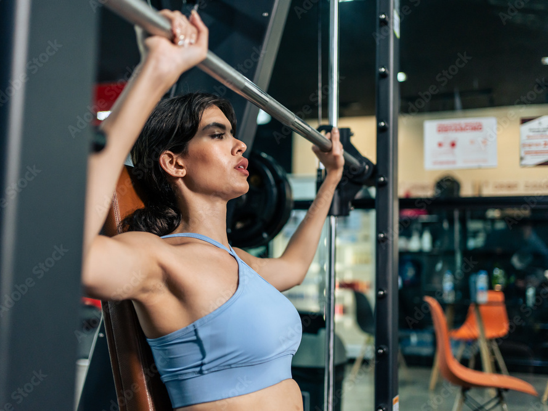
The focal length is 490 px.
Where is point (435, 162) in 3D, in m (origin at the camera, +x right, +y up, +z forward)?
(0.75, 0.20, 2.31)

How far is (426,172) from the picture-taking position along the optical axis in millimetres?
4562

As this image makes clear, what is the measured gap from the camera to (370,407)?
156 inches

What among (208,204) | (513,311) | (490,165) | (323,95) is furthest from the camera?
(323,95)

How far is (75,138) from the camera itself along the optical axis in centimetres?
42

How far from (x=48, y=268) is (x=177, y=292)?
1.94 ft

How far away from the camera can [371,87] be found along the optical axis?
4.68m

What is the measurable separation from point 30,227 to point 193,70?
1.36m

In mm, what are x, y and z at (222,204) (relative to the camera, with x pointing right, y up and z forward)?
(-136, 3, 1286)

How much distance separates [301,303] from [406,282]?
1.24 m

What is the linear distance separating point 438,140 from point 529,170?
0.41 meters

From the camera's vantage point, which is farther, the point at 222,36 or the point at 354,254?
the point at 354,254

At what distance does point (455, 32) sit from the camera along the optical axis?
3.49 meters

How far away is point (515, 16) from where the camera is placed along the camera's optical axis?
9.40ft

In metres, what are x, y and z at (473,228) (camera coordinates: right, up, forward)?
(1.91, -0.22, 4.75)

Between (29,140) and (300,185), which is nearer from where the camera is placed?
(29,140)

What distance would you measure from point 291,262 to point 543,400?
2629 millimetres

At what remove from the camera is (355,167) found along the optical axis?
1.63 metres

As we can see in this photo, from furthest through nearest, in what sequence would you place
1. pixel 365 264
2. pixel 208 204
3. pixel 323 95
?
pixel 365 264 > pixel 323 95 > pixel 208 204

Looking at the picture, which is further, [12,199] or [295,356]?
[295,356]

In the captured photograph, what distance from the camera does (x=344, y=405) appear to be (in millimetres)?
4123

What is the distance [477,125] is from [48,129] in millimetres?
2171

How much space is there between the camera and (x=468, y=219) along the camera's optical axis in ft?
15.8
